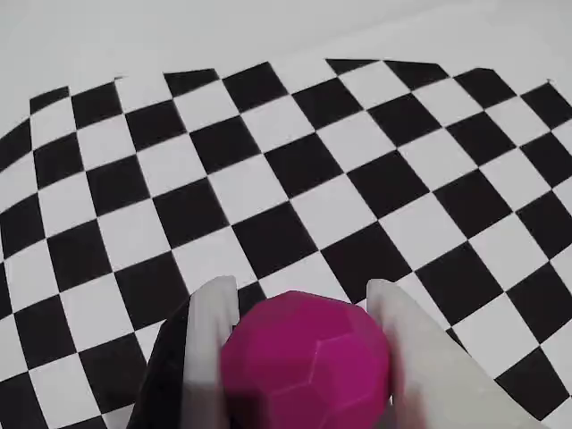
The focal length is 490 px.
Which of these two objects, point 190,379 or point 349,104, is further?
point 349,104

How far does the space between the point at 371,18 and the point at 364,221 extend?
0.10 meters

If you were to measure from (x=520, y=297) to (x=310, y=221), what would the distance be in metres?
0.07

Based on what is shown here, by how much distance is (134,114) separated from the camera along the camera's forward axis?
0.17 metres

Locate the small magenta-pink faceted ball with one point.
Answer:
(306, 362)

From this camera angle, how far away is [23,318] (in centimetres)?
12.3

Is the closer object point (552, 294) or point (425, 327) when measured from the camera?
point (425, 327)

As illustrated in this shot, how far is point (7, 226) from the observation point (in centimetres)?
13.9

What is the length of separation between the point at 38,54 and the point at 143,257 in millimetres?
136

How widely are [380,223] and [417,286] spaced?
0.90 inches

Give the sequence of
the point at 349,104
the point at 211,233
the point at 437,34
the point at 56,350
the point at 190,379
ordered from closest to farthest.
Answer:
the point at 190,379, the point at 56,350, the point at 211,233, the point at 349,104, the point at 437,34

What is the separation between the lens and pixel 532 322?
5.02 inches

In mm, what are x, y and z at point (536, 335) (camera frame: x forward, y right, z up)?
(125, 62, -36)

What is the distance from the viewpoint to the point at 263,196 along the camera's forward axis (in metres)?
0.15

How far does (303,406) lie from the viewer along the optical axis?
7.5 centimetres

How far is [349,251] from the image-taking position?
143mm

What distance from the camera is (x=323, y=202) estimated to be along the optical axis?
5.96 inches

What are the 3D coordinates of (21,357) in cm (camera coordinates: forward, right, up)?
(11.7, -9.3, -4.5)
